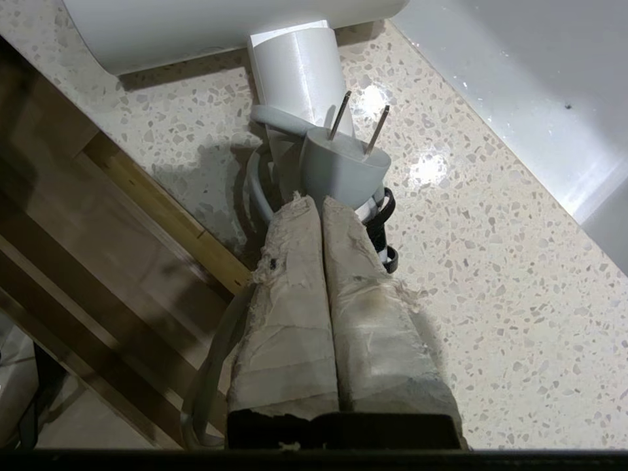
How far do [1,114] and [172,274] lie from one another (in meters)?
0.397

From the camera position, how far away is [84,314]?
637mm

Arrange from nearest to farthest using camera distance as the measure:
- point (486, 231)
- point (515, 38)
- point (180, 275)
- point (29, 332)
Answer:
1. point (486, 231)
2. point (515, 38)
3. point (29, 332)
4. point (180, 275)

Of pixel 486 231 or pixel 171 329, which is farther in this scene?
pixel 171 329

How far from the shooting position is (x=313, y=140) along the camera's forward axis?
0.460ft

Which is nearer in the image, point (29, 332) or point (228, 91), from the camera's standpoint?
point (228, 91)

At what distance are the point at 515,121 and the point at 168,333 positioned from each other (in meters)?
0.644

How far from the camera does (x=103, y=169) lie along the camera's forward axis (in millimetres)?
698

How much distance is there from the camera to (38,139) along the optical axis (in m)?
0.700

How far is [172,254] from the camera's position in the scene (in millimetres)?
747

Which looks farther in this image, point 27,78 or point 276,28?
point 27,78

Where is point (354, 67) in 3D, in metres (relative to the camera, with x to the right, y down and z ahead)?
(0.019, -0.079, 0.201)

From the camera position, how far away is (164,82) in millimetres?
191

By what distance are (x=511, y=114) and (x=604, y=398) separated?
8.58 inches

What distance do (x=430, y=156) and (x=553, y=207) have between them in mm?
68

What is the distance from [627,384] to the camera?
0.230m

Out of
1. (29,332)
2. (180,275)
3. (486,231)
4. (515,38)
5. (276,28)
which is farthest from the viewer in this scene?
(180,275)

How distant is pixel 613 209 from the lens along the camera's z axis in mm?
329

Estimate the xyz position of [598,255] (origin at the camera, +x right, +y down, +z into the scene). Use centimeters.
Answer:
(14.3, 1.0, 22.3)

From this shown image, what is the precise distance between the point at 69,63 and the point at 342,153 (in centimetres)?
13.9

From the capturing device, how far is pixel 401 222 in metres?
0.209

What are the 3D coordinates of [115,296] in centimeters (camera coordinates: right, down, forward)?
(-35.4, 10.8, 73.1)

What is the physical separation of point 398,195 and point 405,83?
53 millimetres
